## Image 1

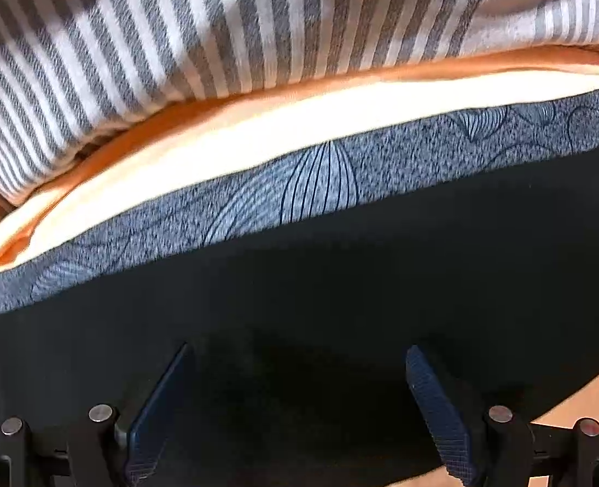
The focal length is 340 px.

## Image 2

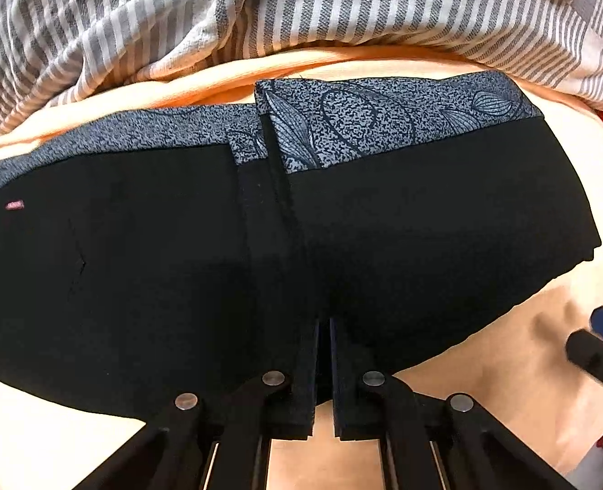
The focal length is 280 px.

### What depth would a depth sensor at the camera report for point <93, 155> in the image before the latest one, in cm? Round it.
19 cm

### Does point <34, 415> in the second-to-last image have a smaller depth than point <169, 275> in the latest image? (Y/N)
N

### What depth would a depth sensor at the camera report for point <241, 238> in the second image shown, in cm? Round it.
15 cm

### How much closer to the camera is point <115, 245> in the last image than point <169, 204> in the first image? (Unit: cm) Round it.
4 cm

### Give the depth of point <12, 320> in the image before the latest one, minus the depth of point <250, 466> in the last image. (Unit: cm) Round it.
14 cm

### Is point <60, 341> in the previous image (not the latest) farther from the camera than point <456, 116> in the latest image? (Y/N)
Y

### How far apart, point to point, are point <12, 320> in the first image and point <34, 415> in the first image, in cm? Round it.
8 cm

